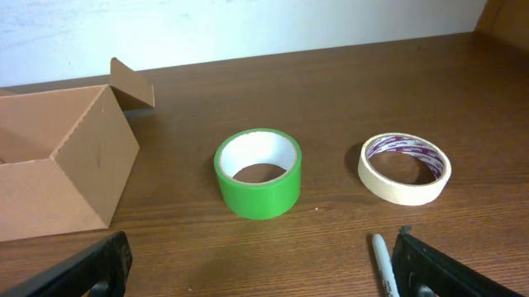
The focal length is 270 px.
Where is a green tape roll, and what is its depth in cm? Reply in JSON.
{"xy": [258, 195], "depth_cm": 25.1}
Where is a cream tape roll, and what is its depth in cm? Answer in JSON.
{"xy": [405, 190], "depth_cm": 26.6}
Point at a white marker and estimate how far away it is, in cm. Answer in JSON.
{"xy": [383, 266], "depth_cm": 22.7}
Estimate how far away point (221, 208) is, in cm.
29.0
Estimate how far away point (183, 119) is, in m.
0.43
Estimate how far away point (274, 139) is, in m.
0.31
